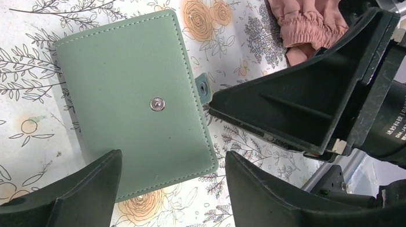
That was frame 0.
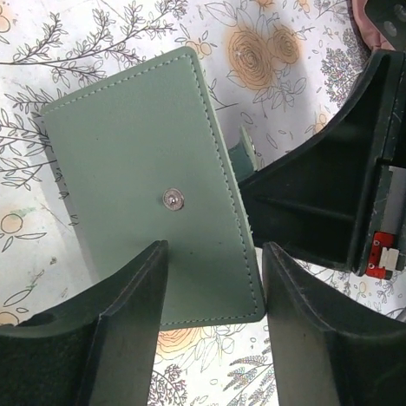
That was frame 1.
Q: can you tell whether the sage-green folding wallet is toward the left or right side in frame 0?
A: left
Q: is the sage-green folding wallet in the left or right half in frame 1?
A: left
